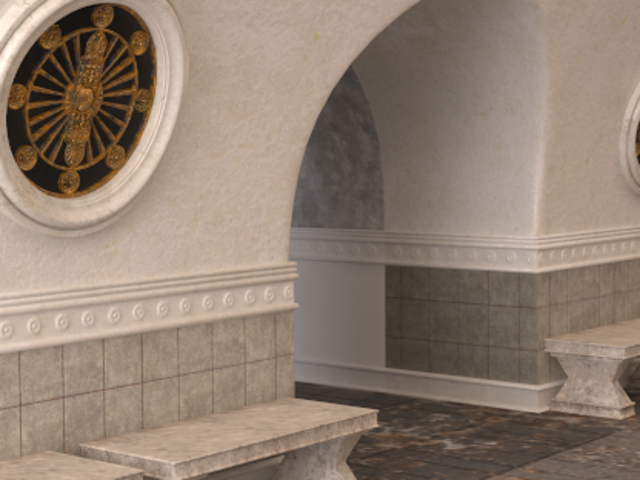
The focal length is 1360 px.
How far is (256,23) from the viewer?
666cm

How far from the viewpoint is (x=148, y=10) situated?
234 inches

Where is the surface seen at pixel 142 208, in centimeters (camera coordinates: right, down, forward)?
(-85, -15, 646)

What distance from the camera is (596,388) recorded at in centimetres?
949

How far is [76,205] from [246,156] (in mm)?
1215

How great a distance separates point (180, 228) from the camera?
21.9ft

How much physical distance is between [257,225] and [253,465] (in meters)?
1.26

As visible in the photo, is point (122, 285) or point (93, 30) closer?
point (93, 30)

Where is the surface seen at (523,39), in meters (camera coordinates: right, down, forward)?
(1.32, -1.31, 8.92)

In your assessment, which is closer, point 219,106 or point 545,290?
point 219,106

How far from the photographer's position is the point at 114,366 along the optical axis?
6.38 meters

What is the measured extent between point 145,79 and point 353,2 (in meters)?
1.33

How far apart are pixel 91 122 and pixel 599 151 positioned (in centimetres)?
506

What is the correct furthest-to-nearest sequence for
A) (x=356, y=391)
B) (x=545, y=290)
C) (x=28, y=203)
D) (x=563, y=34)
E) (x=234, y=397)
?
(x=356, y=391), (x=545, y=290), (x=563, y=34), (x=234, y=397), (x=28, y=203)

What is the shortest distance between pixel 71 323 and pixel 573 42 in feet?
14.5

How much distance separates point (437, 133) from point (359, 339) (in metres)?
1.75

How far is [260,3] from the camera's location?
21.7 ft

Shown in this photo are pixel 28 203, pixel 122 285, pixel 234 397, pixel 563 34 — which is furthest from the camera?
pixel 563 34

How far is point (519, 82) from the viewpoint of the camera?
9.25 metres

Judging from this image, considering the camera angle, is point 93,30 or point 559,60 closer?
point 93,30

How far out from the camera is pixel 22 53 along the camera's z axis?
18.1 feet

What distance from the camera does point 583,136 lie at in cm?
982

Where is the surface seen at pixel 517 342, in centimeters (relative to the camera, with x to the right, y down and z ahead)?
(138, 72, 966)
